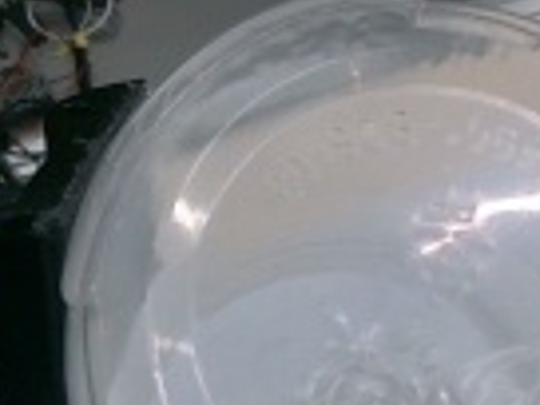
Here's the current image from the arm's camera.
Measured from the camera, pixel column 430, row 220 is 83 millimeters away.
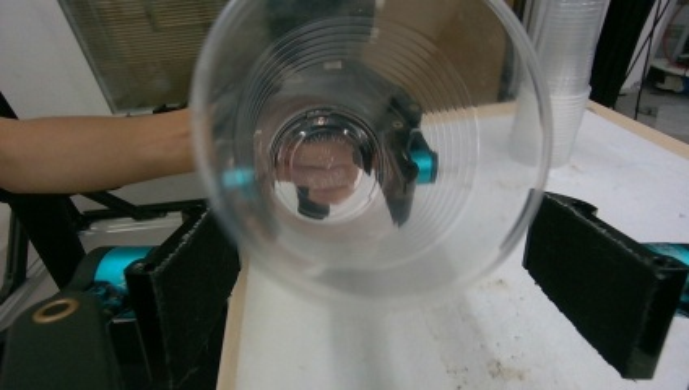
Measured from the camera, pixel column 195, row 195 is 1651 millimeters away.
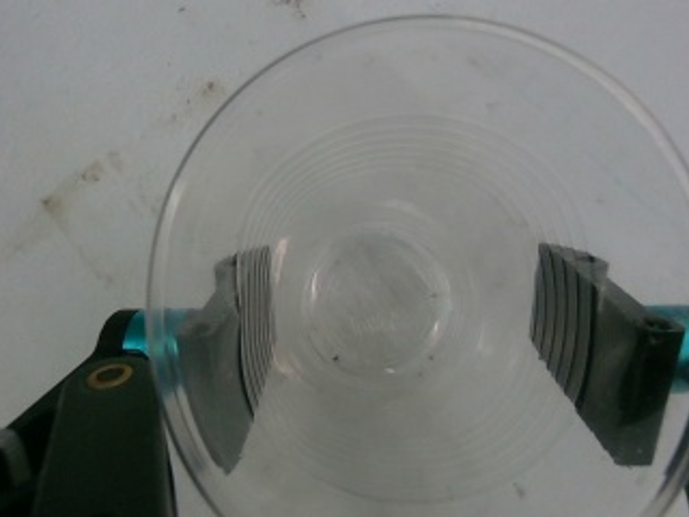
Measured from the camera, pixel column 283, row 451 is 142 millimeters away.
